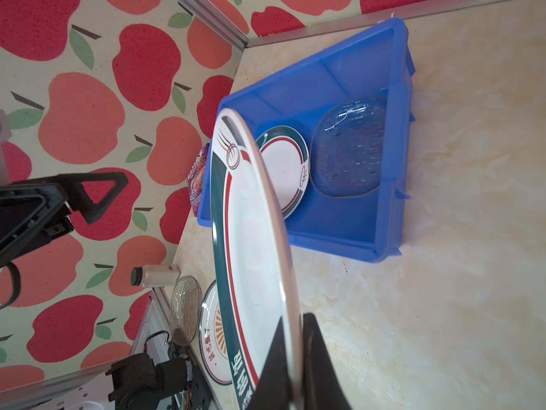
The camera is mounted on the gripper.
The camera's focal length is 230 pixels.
Distance (the surface at (498, 71), the surface at (310, 66)):
22.1 centimeters
the surface at (125, 97) camera depth:
59.0 centimeters
the surface at (477, 82) camera depth:
24.0 centimeters
the surface at (53, 54)/the surface at (495, 242) closer to camera:
the surface at (495, 242)
